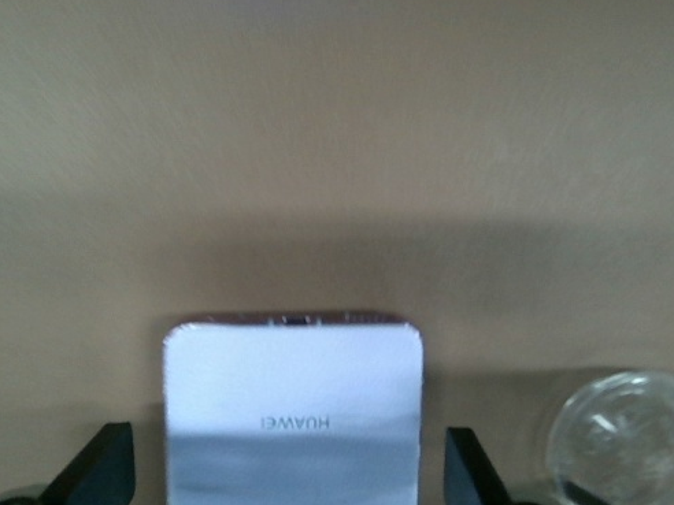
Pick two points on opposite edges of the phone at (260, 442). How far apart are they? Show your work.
Physical size ~ 7.4 cm
Edge pixels: (166, 442), (419, 442)
Size in the image = 419 - 166 = 253 px
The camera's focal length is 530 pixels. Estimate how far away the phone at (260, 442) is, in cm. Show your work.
Distance from the camera = focal length * physical size / size in the image = 530 * 7.4 / 253 = 15.5 cm
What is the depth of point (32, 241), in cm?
15.7
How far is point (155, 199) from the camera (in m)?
0.161
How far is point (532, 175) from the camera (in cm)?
17.5
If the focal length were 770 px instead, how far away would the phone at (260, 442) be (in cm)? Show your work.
Distance from the camera = focal length * physical size / size in the image = 770 * 7.4 / 253 = 22.5 cm
